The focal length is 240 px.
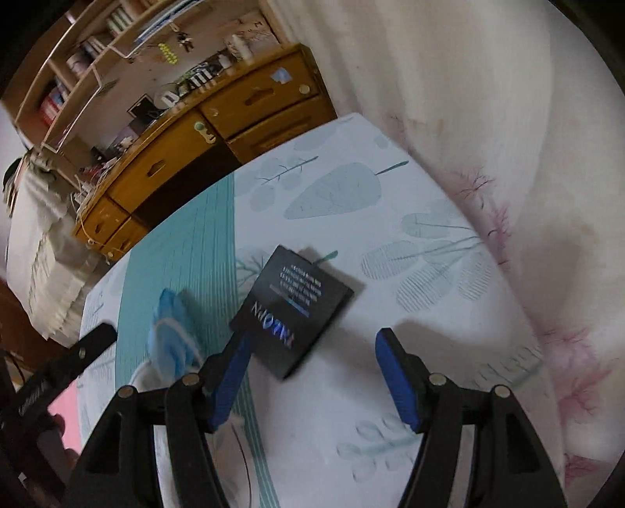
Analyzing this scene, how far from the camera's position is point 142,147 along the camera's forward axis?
1.779 feet

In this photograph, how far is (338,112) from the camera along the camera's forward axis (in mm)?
538

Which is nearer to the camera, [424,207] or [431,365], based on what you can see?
[431,365]

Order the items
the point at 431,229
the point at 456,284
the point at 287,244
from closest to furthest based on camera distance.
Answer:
the point at 456,284, the point at 431,229, the point at 287,244

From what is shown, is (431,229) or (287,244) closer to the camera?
(431,229)

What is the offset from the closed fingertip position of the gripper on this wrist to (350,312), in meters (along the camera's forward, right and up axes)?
(0.020, 0.022, 0.009)

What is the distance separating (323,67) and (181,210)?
46.0 centimetres

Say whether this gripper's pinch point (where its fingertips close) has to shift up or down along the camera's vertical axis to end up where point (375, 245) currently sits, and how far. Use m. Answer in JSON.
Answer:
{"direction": "up", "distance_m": 0.052}

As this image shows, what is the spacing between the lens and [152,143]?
0.555m

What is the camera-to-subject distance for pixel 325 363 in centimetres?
13.9

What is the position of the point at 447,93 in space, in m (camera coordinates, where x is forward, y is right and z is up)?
(0.147, 0.121, 0.159)

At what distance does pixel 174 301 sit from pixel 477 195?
307mm

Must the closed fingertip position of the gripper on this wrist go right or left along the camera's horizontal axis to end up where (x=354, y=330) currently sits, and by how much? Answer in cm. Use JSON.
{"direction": "right", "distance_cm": 2.3}

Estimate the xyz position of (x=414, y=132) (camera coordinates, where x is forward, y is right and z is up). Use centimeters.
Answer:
(24.4, 12.5, 17.0)

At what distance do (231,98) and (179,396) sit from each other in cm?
73.6

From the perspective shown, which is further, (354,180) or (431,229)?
(354,180)

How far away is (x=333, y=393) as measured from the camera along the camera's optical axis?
5.08 inches

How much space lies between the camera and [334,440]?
11.5 centimetres

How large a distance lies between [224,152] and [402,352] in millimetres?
787

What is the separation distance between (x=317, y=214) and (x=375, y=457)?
0.182 meters

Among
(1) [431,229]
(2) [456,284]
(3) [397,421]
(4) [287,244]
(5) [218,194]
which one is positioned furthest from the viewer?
(5) [218,194]

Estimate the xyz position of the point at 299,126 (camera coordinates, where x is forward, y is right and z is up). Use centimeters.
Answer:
(66.5, -4.6, 45.6)

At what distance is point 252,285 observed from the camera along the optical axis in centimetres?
18.7

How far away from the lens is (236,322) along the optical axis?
0.551 feet

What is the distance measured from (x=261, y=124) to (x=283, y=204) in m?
0.580

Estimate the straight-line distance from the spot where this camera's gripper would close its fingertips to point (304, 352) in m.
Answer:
0.023

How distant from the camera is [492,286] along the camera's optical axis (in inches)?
4.71
